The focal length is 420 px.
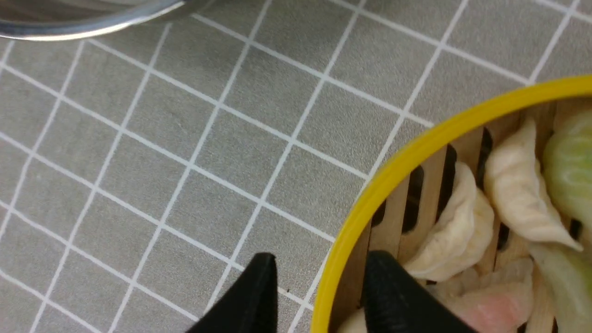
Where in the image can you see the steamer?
(416, 154)

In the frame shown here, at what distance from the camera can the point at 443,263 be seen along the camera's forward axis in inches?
7.14

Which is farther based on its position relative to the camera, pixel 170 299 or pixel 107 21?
pixel 170 299

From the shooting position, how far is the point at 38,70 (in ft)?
0.841

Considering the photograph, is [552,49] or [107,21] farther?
[552,49]

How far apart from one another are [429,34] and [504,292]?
12.6cm

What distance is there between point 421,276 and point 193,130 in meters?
0.142

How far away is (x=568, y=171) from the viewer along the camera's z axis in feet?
0.575

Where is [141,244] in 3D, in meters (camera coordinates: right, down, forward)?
(-0.096, 0.041, 0.247)

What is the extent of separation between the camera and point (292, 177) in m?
0.227

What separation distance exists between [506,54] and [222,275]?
0.188 metres

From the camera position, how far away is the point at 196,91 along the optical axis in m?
0.231

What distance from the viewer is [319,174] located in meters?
0.223

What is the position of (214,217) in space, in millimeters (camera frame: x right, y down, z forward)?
(-51, 25, 239)

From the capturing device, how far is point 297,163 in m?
0.225

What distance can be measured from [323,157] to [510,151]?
0.088 m

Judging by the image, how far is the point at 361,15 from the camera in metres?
0.216

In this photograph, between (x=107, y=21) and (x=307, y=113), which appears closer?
(x=107, y=21)
